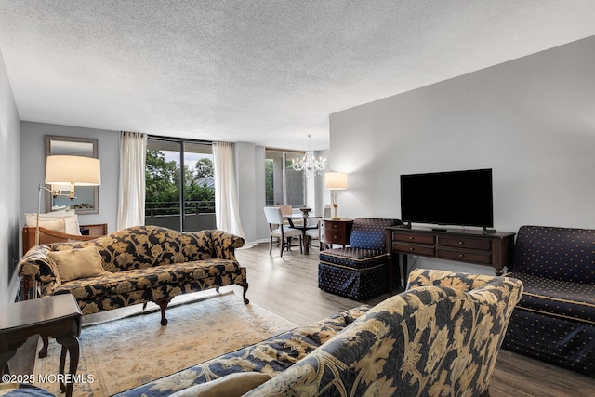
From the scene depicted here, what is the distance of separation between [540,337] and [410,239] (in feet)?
4.96

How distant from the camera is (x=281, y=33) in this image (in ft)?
8.35

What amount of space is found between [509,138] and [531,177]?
0.45 meters

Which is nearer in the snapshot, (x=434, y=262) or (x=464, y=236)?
(x=464, y=236)

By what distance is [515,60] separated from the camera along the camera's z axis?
3.15m

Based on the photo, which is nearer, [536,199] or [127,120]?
[536,199]

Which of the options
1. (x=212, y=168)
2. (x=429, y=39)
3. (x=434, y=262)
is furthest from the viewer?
(x=212, y=168)

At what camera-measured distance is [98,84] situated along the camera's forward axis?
358cm

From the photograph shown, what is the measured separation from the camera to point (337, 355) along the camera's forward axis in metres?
0.69

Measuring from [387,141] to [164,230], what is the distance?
3.23 m

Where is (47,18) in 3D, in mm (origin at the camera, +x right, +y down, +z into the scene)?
(-1883, -1360, 2281)

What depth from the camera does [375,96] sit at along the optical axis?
423cm

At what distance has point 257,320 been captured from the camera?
9.87ft

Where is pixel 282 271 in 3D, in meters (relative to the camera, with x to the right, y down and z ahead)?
(-0.25, 1.19, 4.91)

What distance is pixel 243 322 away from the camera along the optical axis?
2.98 meters

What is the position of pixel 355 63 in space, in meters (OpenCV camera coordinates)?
(0.61, -1.41, 3.15)

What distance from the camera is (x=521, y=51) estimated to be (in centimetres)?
296

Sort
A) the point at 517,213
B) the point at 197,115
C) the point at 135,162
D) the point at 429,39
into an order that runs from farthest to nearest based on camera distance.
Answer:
the point at 135,162
the point at 197,115
the point at 517,213
the point at 429,39

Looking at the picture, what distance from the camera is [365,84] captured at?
375cm

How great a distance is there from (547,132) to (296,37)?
260 centimetres

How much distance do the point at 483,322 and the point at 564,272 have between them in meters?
2.20

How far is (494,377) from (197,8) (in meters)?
3.30

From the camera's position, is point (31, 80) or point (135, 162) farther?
point (135, 162)
